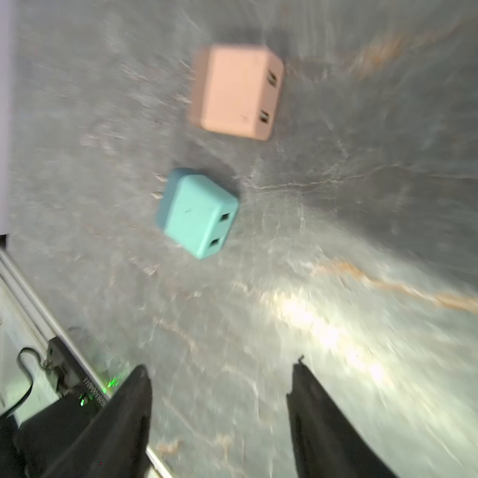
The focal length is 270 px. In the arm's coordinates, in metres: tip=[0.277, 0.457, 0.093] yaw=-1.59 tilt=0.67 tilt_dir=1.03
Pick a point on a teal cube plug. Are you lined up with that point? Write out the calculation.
Teal cube plug: at (197, 208)
Going straight down, the gripper lands at: (297, 302)
Gap right in the picture: about -0.055 m
Gap up in the picture: about 0.051 m
Picture right, in the arm's axes = (cos(yaw), sin(yaw)) = (cos(-1.59), sin(-1.59)) = (-0.019, -1.000)
Picture up, in the arm's axes = (-sin(yaw), cos(yaw)) = (1.000, -0.019)
Move = gap right * picture right + gap up * picture up = -0.055 * (-0.019, -1.000) + 0.051 * (1.000, -0.019) = (0.052, 0.054) m
New position = tip + move = (0.277, 0.457) + (0.052, 0.054) = (0.329, 0.511) m
Distance to move = sqrt(0.052^2 + 0.054^2) = 0.075 m
Lined up (within 0.02 m)? 0.075 >= 0.02, so no
